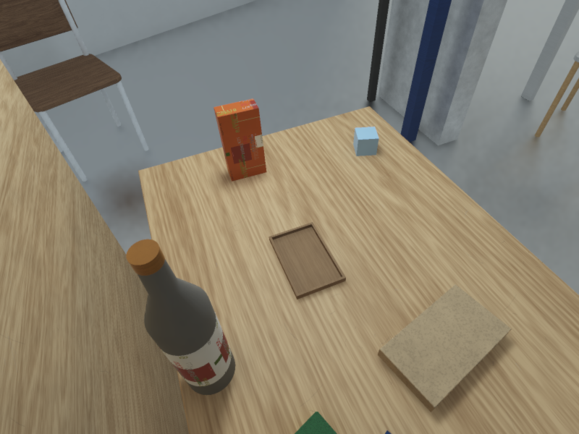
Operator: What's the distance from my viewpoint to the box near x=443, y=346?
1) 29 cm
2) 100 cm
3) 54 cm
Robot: 3) 54 cm
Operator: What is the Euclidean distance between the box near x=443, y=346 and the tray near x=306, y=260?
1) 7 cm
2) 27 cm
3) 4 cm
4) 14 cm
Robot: 2) 27 cm
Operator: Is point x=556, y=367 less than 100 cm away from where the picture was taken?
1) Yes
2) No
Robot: 1) Yes
